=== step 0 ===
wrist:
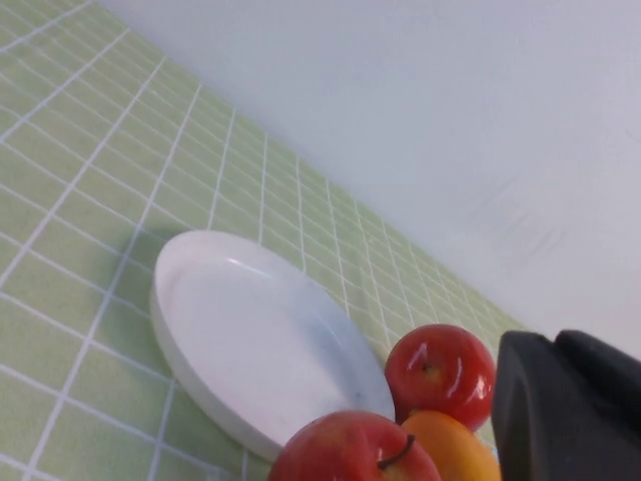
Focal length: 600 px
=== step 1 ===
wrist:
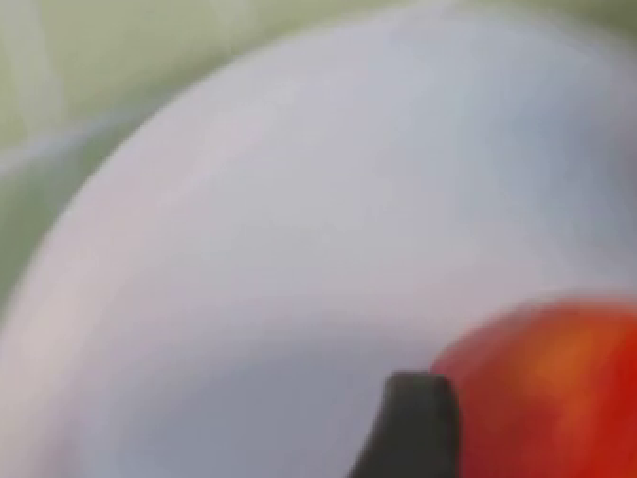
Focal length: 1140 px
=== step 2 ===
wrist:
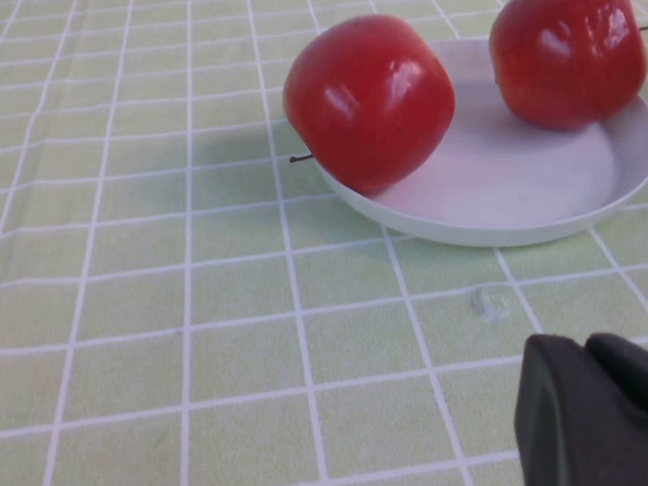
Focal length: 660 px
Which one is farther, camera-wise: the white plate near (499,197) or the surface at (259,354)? the white plate near (499,197)
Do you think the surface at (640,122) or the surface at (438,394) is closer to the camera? the surface at (438,394)
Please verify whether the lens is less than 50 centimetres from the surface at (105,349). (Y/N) Y
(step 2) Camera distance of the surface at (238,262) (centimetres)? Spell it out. thirty-two centimetres
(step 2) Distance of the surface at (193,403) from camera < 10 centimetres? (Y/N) N
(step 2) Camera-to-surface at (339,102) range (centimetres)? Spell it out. twenty-nine centimetres
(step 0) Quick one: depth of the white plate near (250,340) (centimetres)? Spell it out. thirty-nine centimetres
